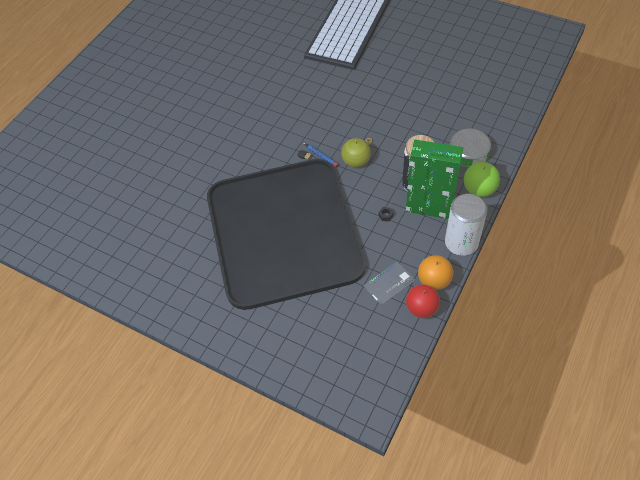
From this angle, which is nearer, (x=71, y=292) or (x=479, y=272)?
(x=71, y=292)

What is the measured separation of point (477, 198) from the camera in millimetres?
1256

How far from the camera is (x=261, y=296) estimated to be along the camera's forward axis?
1.304 meters

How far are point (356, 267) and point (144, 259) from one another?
42.6 cm

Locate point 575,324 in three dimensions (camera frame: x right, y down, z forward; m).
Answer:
(0.788, 0.260, 2.100)

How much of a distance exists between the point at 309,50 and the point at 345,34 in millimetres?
102

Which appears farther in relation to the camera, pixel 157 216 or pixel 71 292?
pixel 157 216

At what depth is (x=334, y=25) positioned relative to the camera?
169.5 cm

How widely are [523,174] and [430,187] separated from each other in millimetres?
1234

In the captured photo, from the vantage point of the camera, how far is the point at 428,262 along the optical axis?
1262 millimetres

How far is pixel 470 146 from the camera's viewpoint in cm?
143.6

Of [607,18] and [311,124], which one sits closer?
[311,124]

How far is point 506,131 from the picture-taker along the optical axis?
4.918ft

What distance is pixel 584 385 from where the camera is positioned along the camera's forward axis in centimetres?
199.3

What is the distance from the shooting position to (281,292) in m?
1.307

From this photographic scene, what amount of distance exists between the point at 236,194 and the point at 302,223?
0.162 meters

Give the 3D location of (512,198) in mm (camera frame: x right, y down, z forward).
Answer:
(670, -144, 2370)

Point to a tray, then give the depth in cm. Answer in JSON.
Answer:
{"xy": [283, 234], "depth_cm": 137.9}
